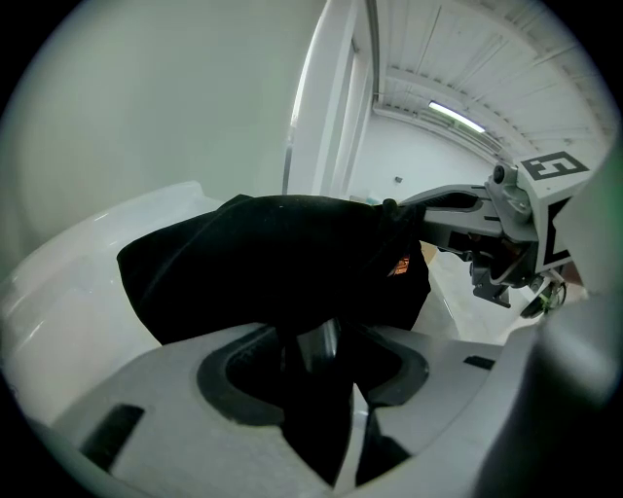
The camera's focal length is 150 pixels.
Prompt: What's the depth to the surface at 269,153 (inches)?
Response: Around 26.4in

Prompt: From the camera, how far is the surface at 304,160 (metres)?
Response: Around 0.916m

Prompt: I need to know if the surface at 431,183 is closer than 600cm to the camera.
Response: Yes

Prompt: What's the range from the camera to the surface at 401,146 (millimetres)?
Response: Around 2755mm

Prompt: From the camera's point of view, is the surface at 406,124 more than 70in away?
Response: Yes

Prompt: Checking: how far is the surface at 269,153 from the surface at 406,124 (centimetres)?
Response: Around 386.7cm

